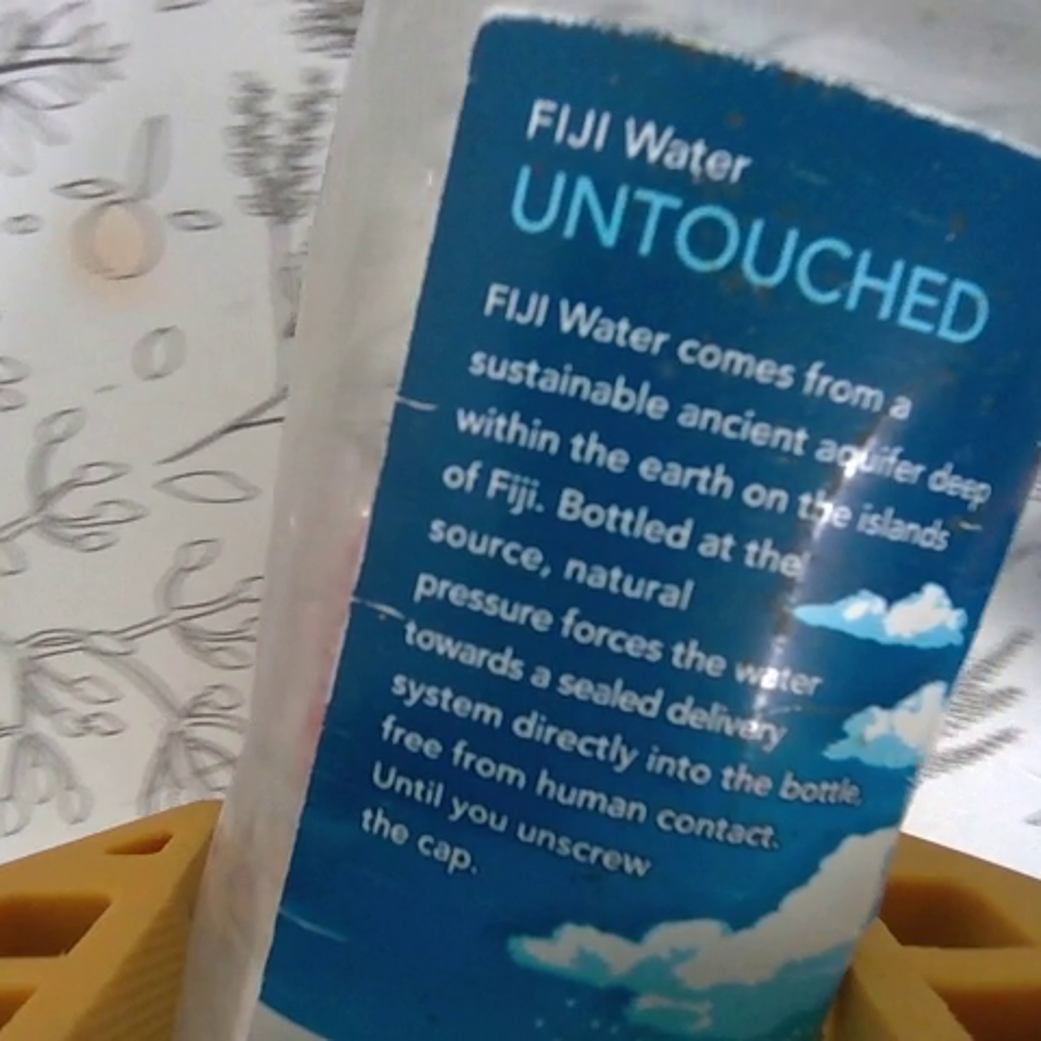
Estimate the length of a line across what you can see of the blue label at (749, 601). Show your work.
Real span ≈ 4.0 cm
Edges: (374, 516), (966, 650)
Span in pixels = sqrt((966 - 374)^2 + (650 - 516)^2) = 607 px
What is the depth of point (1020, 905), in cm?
6.5
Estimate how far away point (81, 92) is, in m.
0.097
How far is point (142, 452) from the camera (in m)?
0.107
